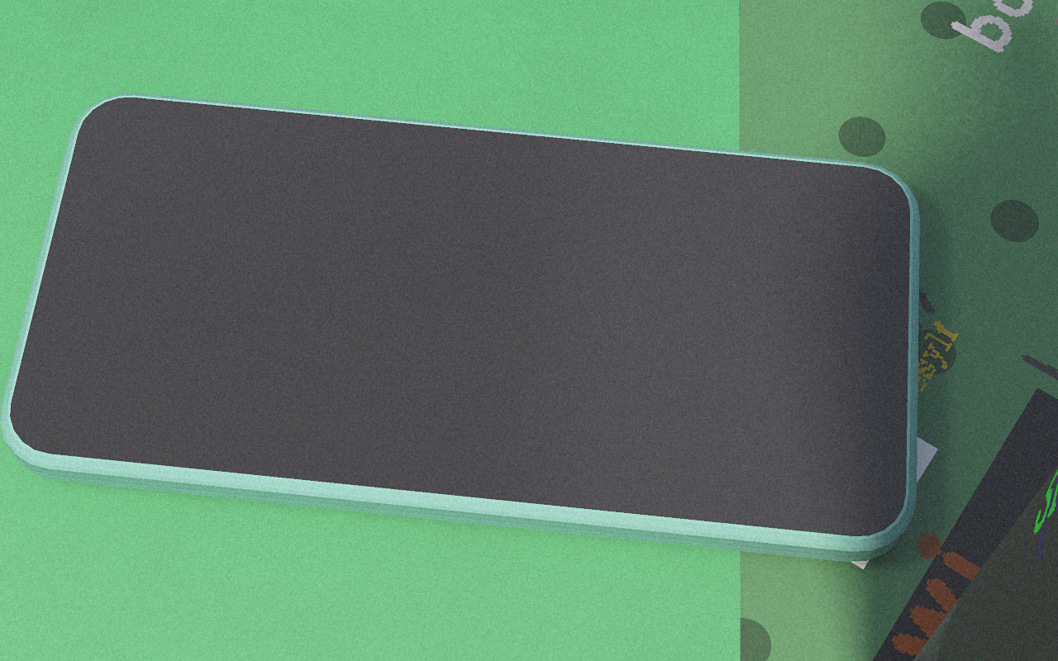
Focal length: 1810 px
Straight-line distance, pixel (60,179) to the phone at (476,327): eight centimetres.
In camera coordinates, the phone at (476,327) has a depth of thirty centimetres.
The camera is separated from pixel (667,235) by thirty-one centimetres.
